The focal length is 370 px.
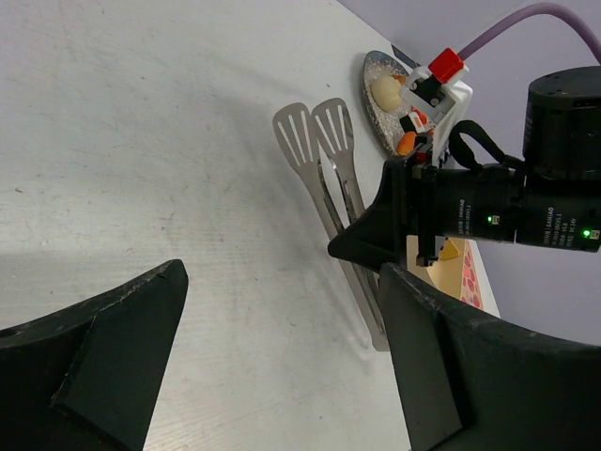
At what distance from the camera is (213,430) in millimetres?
265

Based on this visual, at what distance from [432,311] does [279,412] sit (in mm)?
258

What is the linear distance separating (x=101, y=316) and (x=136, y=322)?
1.8 cm

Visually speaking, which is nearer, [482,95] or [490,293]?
[490,293]

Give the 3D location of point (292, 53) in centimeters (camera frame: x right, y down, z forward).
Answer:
(-0.1, -24.0, 49.9)

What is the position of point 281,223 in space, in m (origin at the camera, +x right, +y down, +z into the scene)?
(-0.013, -0.006, 0.381)

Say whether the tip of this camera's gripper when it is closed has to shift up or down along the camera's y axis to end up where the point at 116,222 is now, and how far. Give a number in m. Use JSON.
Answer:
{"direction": "up", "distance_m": 0.022}

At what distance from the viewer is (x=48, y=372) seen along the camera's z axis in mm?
69

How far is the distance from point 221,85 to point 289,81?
4.72 inches

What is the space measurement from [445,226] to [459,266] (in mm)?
311

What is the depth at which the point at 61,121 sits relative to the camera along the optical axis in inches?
10.24

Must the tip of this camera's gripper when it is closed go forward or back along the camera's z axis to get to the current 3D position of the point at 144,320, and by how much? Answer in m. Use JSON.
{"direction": "back", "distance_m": 0.038}

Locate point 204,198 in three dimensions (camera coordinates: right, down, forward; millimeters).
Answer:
(-78, -27, 324)

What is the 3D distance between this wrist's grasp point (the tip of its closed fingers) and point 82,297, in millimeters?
158

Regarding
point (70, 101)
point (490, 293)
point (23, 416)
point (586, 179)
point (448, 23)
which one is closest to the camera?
point (23, 416)

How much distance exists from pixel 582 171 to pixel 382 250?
14.4 centimetres

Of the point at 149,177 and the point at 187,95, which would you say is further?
the point at 187,95

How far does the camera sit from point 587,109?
205mm

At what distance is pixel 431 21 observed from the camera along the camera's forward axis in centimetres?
75.4

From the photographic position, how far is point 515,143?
751 millimetres

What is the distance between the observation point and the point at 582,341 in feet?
2.165

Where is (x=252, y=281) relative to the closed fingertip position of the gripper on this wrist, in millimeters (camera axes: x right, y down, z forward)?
(-32, 30, 182)

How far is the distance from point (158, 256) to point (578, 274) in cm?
73.8

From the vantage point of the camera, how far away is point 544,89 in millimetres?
220

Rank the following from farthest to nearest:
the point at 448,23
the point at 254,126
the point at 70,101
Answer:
the point at 448,23
the point at 254,126
the point at 70,101

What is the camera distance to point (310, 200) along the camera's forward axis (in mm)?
425

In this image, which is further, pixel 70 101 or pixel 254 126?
pixel 254 126
